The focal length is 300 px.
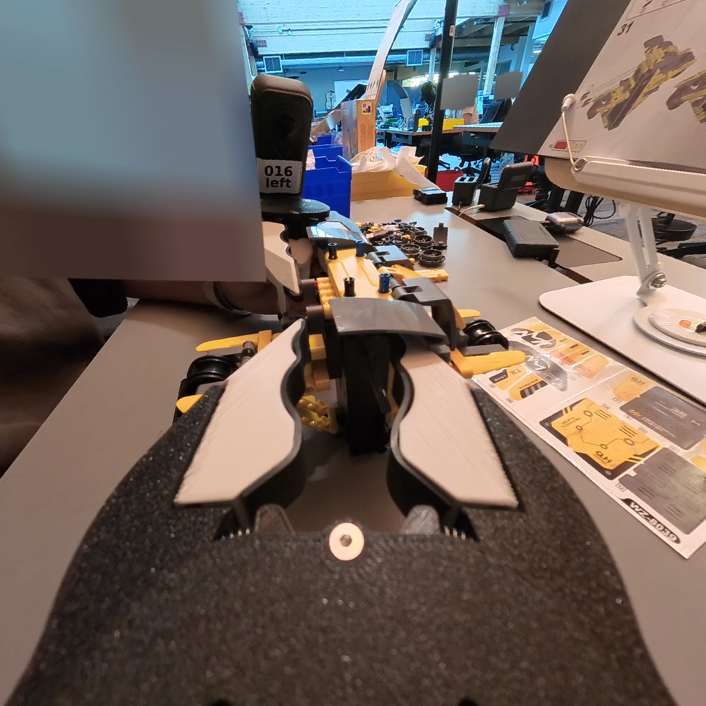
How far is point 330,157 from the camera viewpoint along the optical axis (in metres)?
1.520

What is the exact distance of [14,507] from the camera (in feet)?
0.626

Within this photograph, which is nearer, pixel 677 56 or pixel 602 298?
pixel 677 56

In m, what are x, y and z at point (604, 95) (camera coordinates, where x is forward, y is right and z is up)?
(0.261, 0.222, 0.227)

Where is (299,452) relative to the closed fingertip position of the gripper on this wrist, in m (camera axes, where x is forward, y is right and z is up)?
(-0.080, -0.013, -0.039)

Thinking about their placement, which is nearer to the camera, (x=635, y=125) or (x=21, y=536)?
(x=21, y=536)

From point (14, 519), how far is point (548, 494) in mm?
291

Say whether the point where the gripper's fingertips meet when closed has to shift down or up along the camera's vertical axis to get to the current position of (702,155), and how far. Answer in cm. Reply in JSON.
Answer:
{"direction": "up", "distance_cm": 11.4}

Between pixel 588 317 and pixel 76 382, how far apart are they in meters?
0.523

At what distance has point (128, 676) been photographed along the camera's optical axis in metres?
0.038

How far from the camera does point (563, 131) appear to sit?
0.965ft

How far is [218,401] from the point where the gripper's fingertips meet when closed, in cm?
8.2

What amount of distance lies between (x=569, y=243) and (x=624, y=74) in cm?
28.2

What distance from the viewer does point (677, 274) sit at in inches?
15.24

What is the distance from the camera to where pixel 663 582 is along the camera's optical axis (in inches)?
5.71

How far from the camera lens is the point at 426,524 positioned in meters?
0.058

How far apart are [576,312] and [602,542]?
34.6 centimetres

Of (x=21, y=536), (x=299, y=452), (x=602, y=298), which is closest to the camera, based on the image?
(x=299, y=452)

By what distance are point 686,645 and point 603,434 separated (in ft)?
0.369

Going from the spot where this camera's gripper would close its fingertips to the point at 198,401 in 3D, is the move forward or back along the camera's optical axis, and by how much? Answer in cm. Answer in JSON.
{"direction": "back", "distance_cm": 6.6}

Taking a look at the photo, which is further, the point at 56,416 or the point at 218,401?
the point at 56,416

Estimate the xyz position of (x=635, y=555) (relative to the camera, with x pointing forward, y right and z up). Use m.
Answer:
(0.154, 0.147, -0.105)

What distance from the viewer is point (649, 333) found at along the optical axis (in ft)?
0.932

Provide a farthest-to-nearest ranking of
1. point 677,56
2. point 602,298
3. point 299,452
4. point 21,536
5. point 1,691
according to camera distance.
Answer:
point 602,298 > point 677,56 > point 21,536 > point 1,691 > point 299,452

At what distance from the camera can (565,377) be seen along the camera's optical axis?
10.06 inches

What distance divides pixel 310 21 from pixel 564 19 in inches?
278.87

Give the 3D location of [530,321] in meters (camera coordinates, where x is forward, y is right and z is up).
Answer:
(0.321, 0.193, 0.034)
